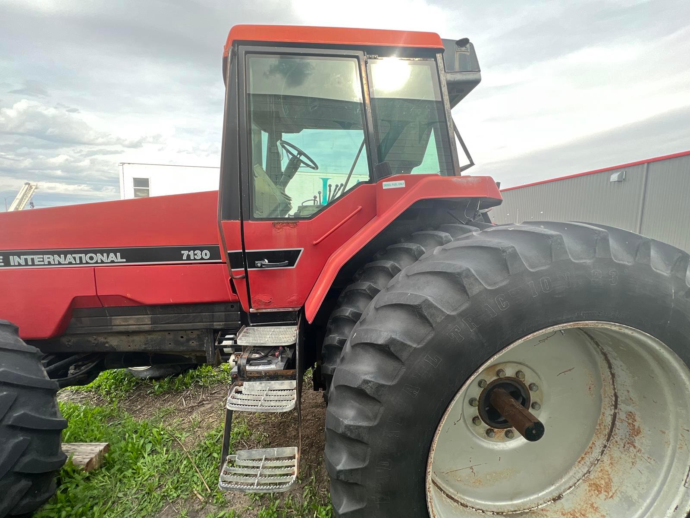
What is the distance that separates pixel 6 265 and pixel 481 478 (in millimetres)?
2634

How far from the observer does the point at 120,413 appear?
2609 millimetres

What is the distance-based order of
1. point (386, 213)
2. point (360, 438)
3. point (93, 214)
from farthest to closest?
1. point (93, 214)
2. point (386, 213)
3. point (360, 438)

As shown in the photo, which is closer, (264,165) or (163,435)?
(264,165)

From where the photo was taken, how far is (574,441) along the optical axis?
136 cm

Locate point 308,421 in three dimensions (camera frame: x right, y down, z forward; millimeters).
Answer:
(-240, 1071, 2326)

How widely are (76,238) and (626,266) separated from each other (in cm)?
256

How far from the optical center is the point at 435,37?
72.5 inches

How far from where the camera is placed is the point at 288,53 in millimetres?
1715

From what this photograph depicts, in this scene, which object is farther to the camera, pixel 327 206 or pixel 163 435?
pixel 163 435

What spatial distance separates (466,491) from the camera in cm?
130

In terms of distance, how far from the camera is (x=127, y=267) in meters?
2.04

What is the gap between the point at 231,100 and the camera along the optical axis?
170 centimetres

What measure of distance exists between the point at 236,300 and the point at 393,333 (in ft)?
4.37

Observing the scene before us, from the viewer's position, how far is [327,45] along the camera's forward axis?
1737 millimetres

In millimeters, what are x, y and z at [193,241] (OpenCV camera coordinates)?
(-876, -101, 2049)

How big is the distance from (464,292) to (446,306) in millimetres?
67

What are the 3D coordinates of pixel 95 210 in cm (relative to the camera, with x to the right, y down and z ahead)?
(-143, -28, 202)

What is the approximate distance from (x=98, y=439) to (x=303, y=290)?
1710 mm

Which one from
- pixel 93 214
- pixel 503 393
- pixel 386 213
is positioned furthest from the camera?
pixel 93 214

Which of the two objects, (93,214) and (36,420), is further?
(93,214)

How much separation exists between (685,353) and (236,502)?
194cm

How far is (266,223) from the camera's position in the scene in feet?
5.56
